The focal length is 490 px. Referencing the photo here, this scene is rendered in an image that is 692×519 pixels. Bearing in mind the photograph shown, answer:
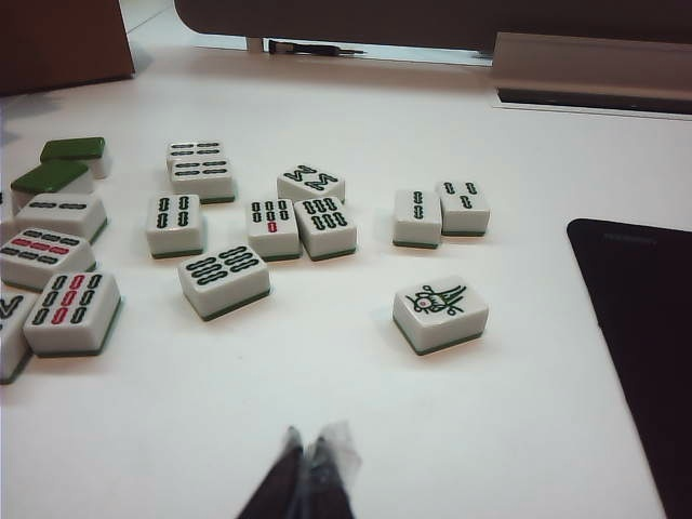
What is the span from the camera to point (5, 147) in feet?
1.495

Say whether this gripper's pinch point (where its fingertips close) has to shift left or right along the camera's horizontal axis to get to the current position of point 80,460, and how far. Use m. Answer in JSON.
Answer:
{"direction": "left", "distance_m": 0.112}

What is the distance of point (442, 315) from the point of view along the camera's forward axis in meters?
0.265

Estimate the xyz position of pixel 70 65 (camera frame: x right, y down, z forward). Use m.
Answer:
(-0.326, -0.224, 0.564)

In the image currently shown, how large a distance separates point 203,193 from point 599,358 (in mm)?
294

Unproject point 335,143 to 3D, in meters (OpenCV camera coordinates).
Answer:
(-0.019, -0.117, 0.488)

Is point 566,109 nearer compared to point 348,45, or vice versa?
point 566,109

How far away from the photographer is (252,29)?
679 mm

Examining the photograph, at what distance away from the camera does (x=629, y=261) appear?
1.126 ft

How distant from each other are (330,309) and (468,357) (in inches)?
3.37

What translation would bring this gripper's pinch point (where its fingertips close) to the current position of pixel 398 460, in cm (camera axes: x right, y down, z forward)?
(2.9, 5.2, 12.7)

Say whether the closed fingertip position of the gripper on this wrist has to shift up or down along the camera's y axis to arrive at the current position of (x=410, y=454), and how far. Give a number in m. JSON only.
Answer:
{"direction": "down", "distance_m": 0.050}

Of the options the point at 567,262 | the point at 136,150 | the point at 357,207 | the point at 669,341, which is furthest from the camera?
the point at 136,150

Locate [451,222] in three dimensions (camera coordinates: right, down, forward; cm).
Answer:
(7.0, -2.8, 35.7)

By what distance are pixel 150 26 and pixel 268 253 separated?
2.237 feet

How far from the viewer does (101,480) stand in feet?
0.690

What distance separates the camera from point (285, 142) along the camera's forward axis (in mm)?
487

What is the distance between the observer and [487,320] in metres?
0.295

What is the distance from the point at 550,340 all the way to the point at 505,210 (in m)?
0.143

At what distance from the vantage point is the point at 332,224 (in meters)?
0.330

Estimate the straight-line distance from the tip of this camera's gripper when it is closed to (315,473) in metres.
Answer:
0.133

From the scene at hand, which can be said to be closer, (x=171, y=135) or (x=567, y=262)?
(x=567, y=262)

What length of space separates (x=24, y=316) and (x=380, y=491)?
0.203 meters

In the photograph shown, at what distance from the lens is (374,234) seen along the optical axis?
36.4 cm

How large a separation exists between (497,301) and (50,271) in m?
0.270

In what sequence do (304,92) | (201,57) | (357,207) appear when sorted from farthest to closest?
(201,57), (304,92), (357,207)

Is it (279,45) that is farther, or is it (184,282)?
(279,45)
